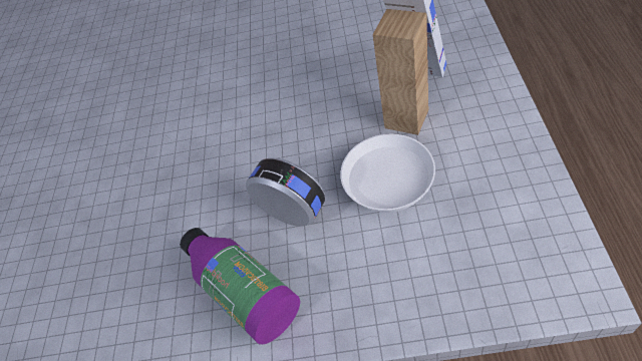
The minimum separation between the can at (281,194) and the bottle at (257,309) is 5.2 cm.
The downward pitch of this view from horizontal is 53 degrees.
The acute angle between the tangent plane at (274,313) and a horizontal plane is 89 degrees.
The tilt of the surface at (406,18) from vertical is 90 degrees.
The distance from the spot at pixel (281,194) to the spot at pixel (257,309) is 11.9 cm.
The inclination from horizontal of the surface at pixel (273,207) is 90 degrees.
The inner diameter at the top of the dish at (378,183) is 10.5 cm.
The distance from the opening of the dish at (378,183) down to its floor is 1.4 cm.
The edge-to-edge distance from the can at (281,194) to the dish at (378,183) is 2.8 cm.
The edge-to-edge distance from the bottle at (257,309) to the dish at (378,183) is 12.2 cm.
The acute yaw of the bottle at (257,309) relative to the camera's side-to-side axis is 43 degrees.
